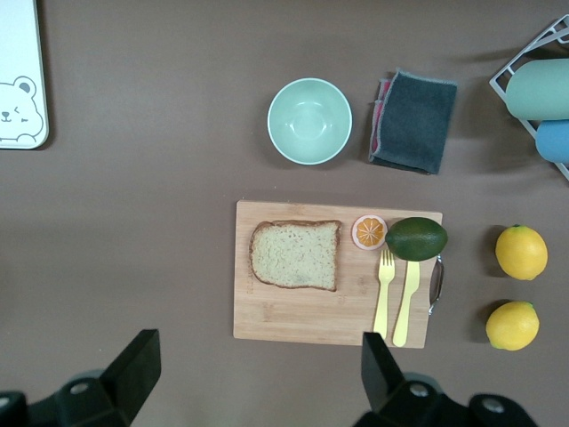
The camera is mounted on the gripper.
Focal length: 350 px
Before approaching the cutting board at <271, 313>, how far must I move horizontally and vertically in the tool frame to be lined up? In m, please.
Left: 0.011 metres, down: 0.155 metres.
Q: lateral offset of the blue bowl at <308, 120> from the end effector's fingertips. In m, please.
Right: 0.048 metres.
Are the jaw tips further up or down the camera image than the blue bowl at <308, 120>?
Down.
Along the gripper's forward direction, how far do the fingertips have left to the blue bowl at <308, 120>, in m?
0.383 metres.
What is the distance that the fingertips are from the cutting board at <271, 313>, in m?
0.433 metres.
